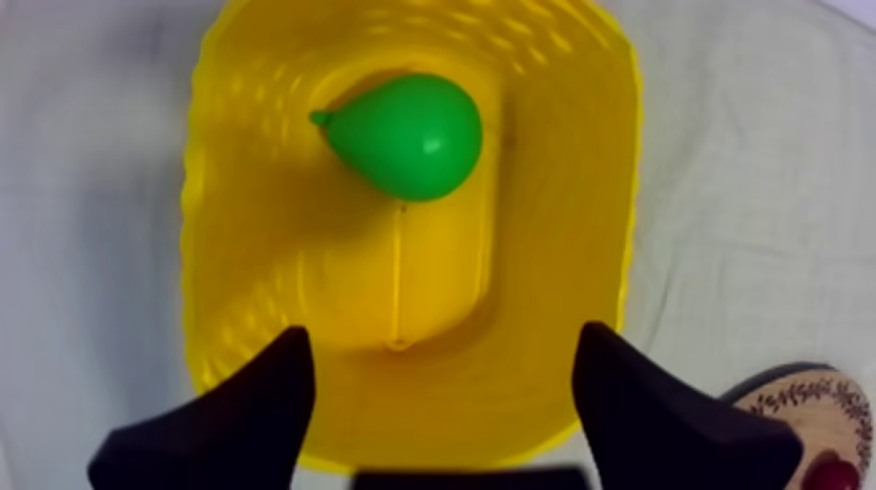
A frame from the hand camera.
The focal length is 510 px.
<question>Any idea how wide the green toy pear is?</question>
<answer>0.070 metres.</answer>
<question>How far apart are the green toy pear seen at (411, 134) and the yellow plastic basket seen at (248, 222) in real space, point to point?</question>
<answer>0.090 metres.</answer>
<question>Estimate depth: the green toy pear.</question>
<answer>0.228 metres.</answer>
